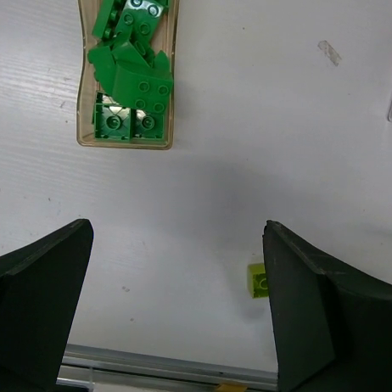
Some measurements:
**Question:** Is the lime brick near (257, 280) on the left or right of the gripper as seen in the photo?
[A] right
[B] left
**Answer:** [A] right

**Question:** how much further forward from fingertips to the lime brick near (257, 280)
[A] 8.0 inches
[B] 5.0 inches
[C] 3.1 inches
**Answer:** [C] 3.1 inches

